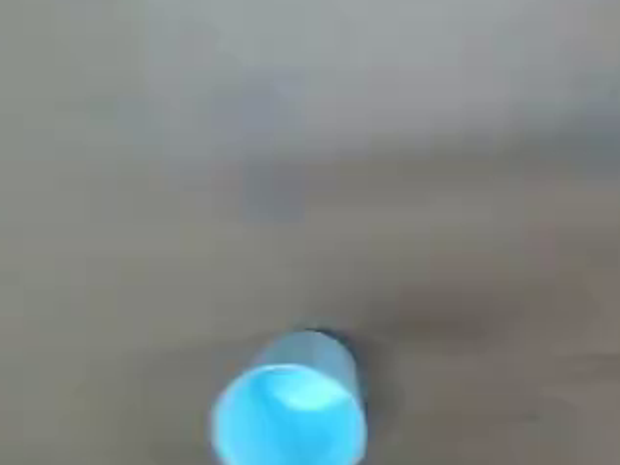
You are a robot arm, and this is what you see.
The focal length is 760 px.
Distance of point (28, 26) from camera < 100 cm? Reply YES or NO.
YES

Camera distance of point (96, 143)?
approximately 45.7 cm

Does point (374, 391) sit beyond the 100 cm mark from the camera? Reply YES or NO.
NO

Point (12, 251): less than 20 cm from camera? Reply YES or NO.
NO

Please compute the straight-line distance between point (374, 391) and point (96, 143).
approximately 22.0 cm

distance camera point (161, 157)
approximately 45.5 cm

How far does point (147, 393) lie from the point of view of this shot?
approximately 48.8 cm

